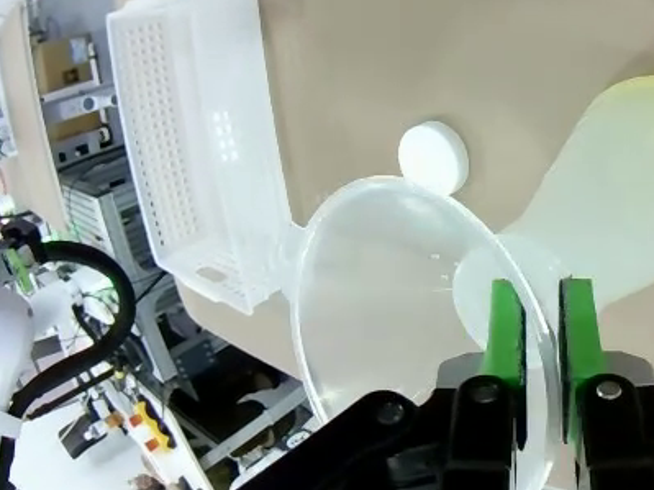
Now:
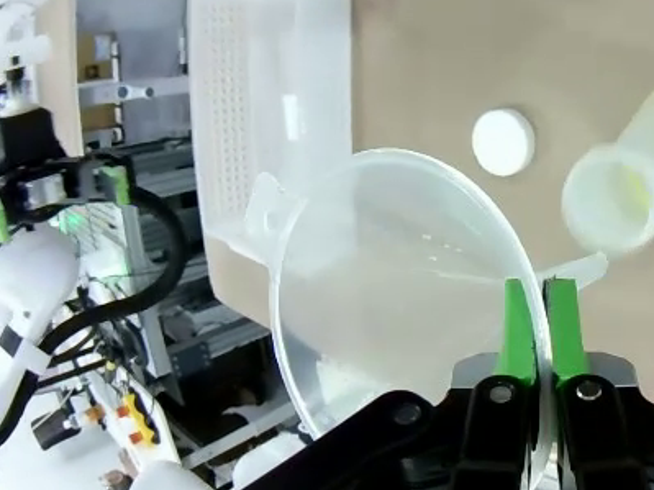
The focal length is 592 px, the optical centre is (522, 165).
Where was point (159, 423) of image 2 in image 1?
[172, 428]
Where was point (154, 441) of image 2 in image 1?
[170, 446]
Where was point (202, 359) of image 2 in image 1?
[205, 358]
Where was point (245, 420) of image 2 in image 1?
[261, 407]
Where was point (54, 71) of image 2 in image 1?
[18, 91]
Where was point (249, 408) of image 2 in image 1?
[266, 393]
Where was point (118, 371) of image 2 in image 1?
[127, 378]
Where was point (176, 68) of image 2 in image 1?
hidden
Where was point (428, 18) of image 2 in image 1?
[339, 21]
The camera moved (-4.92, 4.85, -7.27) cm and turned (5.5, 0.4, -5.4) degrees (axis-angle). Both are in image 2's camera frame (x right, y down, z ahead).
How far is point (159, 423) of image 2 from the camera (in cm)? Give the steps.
Same point in image 1: (172, 428)
Lens distortion: too large to triangulate
Depth ≈ 143.6 cm
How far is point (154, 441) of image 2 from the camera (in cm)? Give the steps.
Same point in image 1: (170, 446)
Lens distortion: too large to triangulate
Depth ≈ 144.7 cm
